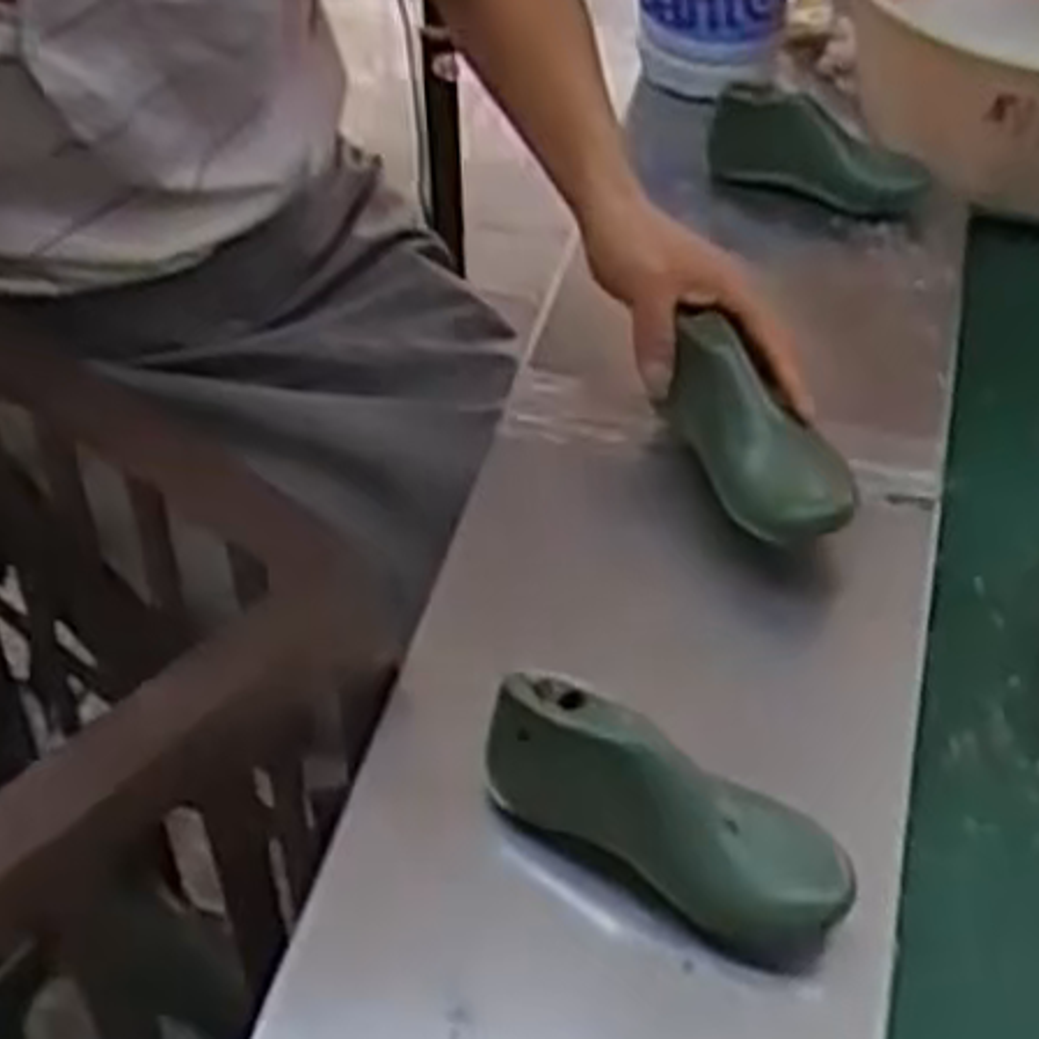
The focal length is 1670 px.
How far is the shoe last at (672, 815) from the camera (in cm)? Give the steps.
Edge pixels: (492, 713), (836, 923)
Actual size ~ 17.1 cm
Size in pixels = sqrt((836 - 492)**2 + (923 - 713)**2) = 403 px
Distance from the camera = focal length * actual size / size in pixels = 1670 * 17.1 / 403 = 70.9 cm
